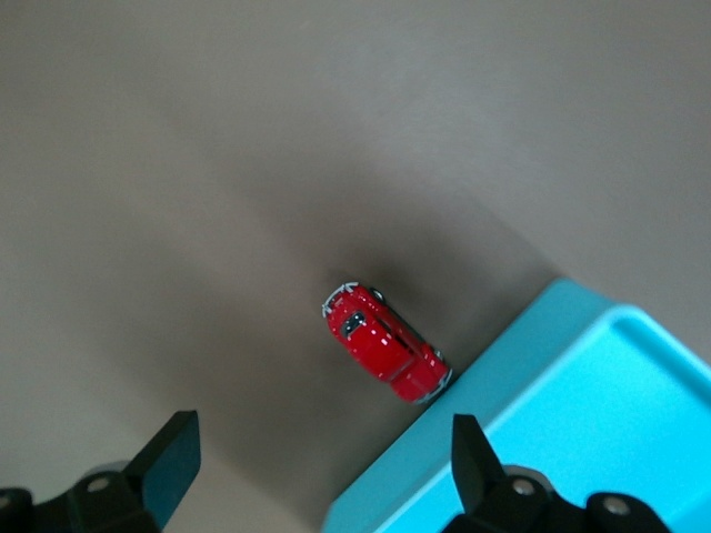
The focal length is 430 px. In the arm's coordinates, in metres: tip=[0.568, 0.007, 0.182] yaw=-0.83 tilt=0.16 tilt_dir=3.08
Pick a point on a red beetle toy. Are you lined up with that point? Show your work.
Red beetle toy: at (376, 335)
Where the gripper would land: (366, 299)
Offset right in the image: about 0.008 m
Offset up in the image: about -0.022 m
Image right, in the arm's axes = (cos(yaw), sin(yaw)) = (cos(-0.83), sin(-0.83)) = (0.675, -0.738)
Image up, in the arm's axes = (-sin(yaw), cos(yaw)) = (0.738, 0.675)
Move = offset right * image right + offset up * image up = 0.008 * (0.675, -0.738) + (-0.022) * (0.738, 0.675) = (-0.011, -0.021) m
Target = tip + move = (0.568, 0.007) + (-0.011, -0.021) = (0.557, -0.014) m
Distance to move = sqrt((-0.011)^2 + (-0.021)^2) = 0.024 m
Lined up (within 0.02 m)? 0.024 >= 0.02, so no
